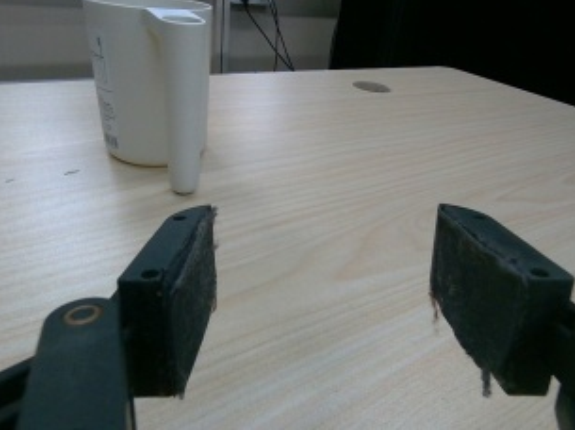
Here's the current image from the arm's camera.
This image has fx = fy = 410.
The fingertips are 0.07 meters off the table.
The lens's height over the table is 0.13 meters.
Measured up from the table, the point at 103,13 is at 0.09 meters.
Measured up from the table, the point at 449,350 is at 0.00 meters.
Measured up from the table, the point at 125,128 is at 0.03 meters.
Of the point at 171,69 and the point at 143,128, the point at 171,69 is higher.
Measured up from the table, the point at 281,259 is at 0.00 meters.
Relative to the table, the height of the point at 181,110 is 0.05 meters.
